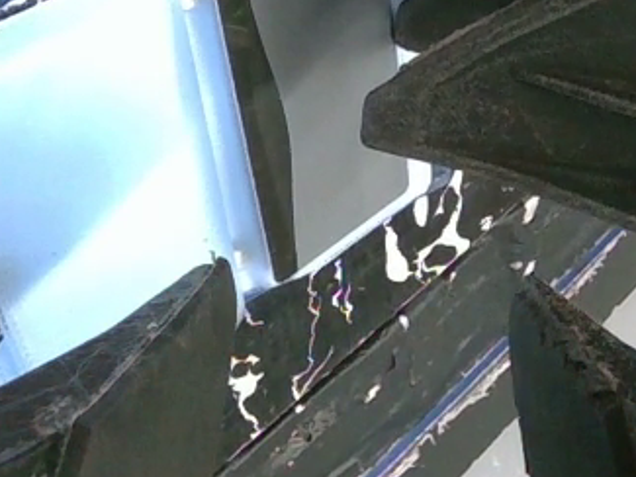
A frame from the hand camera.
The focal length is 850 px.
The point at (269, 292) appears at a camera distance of 24.3 cm.
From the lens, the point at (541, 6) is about 14.9 cm away.
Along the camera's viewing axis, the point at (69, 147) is 16.5 cm out.
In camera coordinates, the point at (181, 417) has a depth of 11.3 cm.
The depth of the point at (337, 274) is 26.1 cm.
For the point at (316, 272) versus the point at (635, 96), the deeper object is the point at (316, 272).
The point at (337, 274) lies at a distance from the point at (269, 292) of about 2.7 cm.
